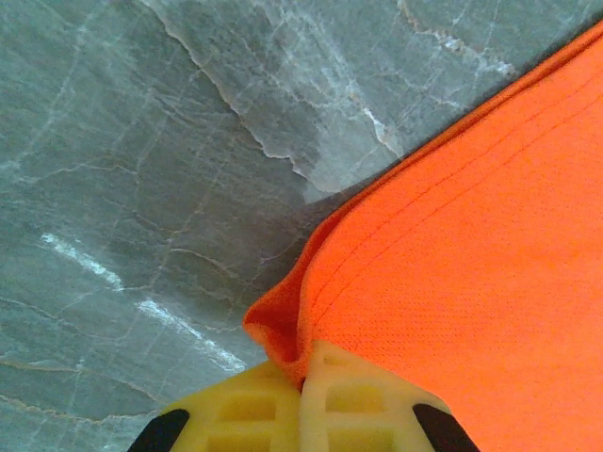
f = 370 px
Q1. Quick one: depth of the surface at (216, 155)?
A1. The camera is 8.5 cm from the surface at (216, 155).

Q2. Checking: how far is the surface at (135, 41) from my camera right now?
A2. Maybe 7.3 cm.

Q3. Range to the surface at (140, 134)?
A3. That's 8.0 cm.

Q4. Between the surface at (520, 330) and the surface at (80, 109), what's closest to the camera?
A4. The surface at (80, 109) is nearer the lens.

